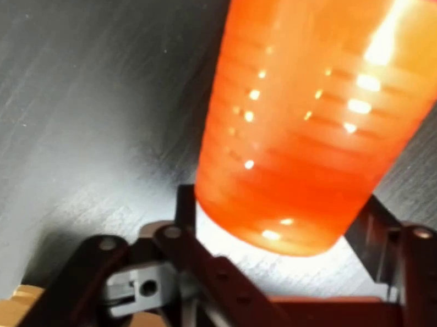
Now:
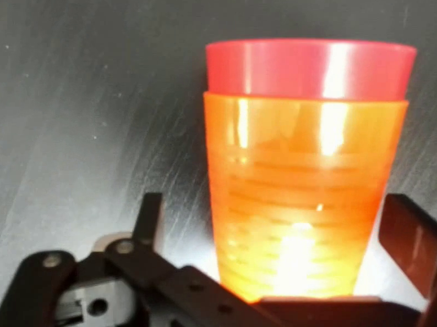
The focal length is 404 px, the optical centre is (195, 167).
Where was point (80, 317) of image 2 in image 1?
on the gripper
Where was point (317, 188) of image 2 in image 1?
moved
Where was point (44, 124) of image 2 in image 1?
[110, 22]
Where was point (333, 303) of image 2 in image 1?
on the gripper
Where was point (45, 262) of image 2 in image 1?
on the gripper
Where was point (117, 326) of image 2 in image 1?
on the gripper
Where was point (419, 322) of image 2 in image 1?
on the gripper
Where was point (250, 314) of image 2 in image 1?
on the gripper
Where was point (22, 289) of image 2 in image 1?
on the gripper
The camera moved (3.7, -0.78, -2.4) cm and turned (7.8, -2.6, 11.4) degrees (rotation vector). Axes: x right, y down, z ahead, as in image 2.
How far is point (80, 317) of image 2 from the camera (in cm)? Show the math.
Same point in image 1: it moves with the camera, so can't triangulate
Depth by eye ≈ 11.3 cm
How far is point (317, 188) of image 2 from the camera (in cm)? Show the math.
Same point in image 1: it moved, so can't triangulate
Depth by eye ≈ 13.2 cm
